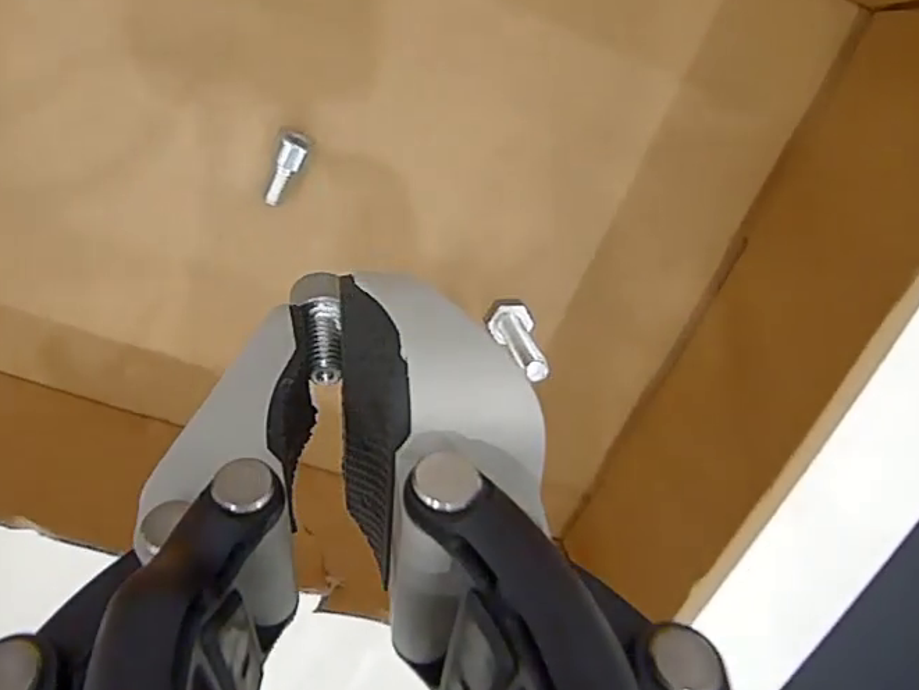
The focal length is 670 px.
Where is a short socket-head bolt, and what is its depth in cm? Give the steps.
Location: (285, 164)
Endpoints: (280, 204), (297, 133)
Span in pixels = √((297 - 280)² + (204 - 133)²) = 73 px
Actual span ≈ 2.2 cm
Depth = focal length × actual span / span in pixels = 670 × 2.2 / 73 = 20.2 cm
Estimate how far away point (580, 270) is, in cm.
21.4
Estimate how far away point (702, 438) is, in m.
0.20
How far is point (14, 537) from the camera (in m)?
0.18
